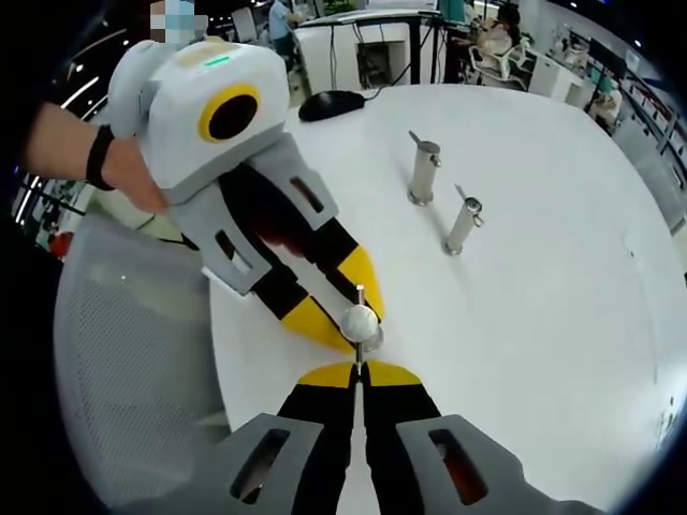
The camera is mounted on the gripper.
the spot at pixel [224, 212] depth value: 97 millimetres
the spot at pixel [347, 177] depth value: 240 millimetres
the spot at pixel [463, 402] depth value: 134 millimetres
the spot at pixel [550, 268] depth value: 168 millimetres
